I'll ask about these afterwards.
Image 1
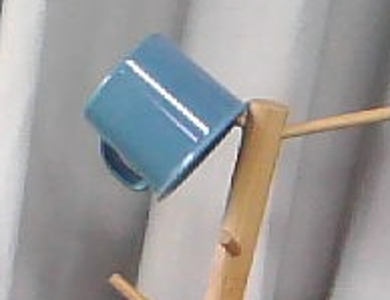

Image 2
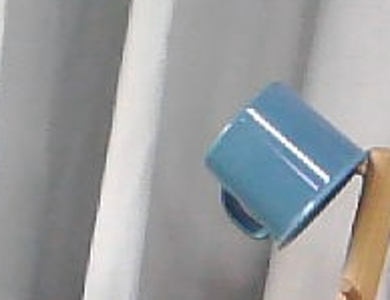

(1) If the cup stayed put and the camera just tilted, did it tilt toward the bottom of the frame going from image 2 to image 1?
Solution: yes
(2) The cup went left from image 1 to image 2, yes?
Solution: no
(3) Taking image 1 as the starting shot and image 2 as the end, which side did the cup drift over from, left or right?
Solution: left
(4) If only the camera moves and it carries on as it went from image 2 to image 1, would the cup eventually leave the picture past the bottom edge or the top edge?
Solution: the top edge
